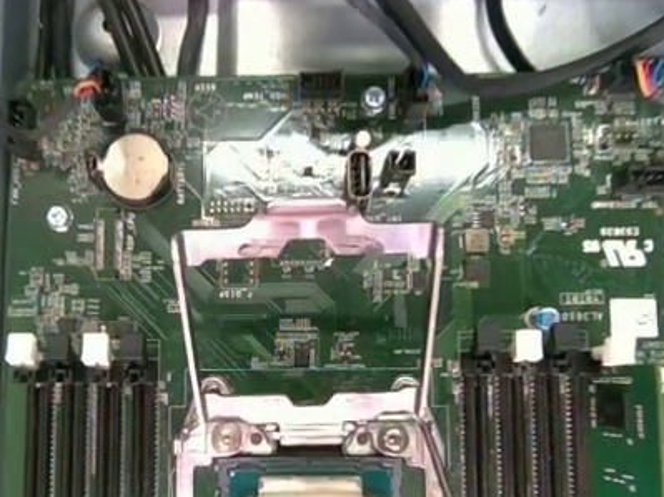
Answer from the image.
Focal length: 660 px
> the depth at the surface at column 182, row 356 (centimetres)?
18.8 centimetres.
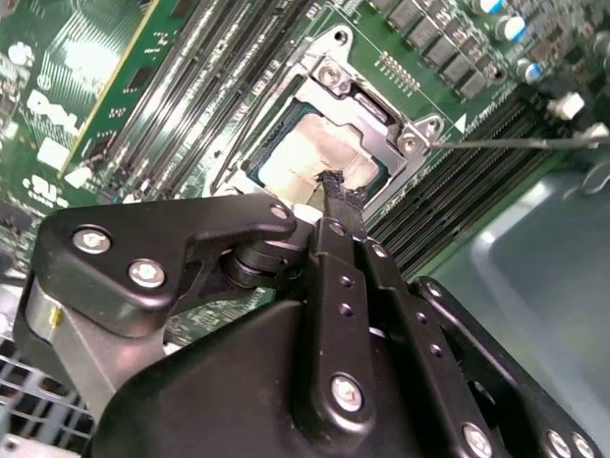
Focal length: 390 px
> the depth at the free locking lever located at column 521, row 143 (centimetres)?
13.7 centimetres.
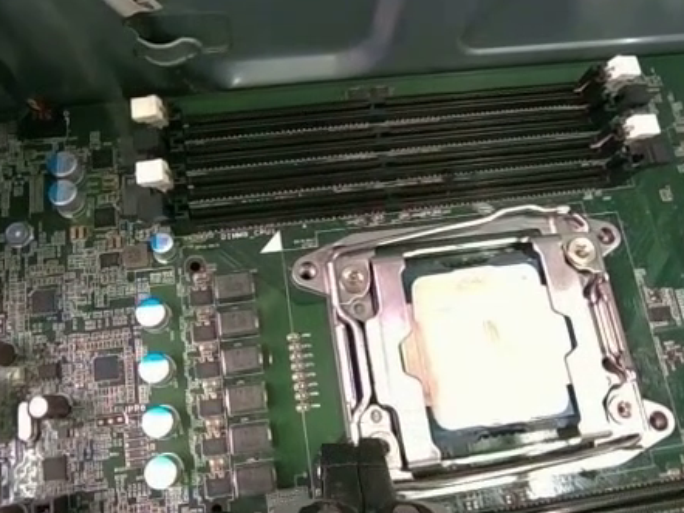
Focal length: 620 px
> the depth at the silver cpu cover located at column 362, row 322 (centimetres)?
17.5 centimetres.
